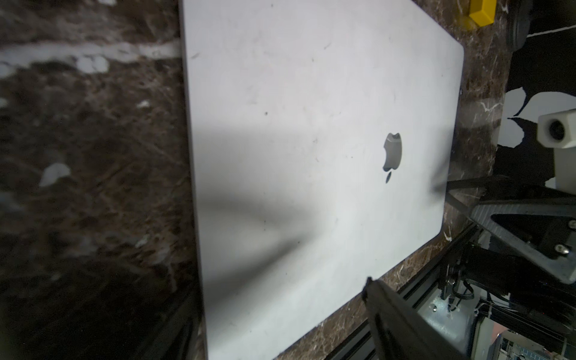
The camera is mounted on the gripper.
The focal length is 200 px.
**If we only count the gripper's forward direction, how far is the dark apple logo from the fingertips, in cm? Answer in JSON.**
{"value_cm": 9.6}

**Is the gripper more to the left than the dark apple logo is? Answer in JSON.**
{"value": true}

